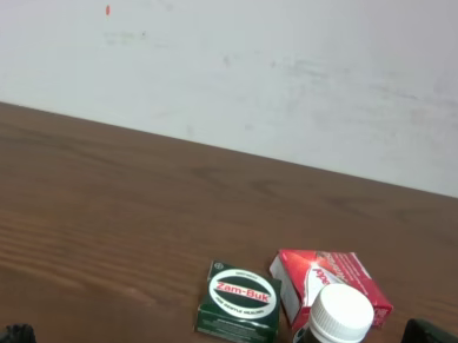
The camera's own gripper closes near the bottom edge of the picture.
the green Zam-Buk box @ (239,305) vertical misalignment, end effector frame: down by 12.7 cm
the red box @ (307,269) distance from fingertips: 25.6 cm
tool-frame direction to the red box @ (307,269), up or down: down
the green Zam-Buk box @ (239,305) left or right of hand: right
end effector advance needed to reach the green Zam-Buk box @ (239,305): 16.2 cm
